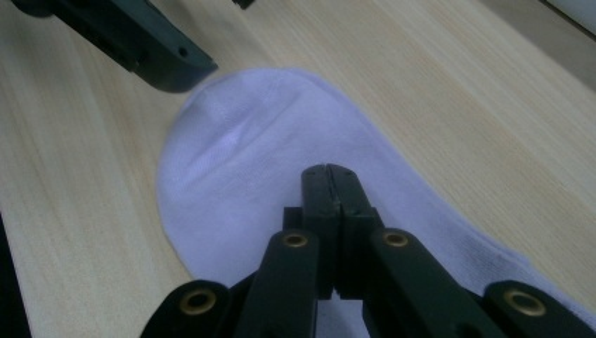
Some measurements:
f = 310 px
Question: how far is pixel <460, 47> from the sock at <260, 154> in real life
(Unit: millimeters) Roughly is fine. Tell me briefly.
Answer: My estimate is 117 millimetres.

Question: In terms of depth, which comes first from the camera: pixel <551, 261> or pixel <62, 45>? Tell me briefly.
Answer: Pixel <551, 261> is the nearer one.

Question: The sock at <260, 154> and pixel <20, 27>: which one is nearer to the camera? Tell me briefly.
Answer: The sock at <260, 154> is nearer the lens.

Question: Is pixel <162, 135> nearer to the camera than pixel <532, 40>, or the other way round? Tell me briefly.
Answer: Pixel <162, 135> is in front.

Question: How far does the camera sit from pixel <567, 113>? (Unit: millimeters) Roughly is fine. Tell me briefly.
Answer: 140 millimetres from the camera.

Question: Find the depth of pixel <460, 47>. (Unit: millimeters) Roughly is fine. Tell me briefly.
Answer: Approximately 155 millimetres.

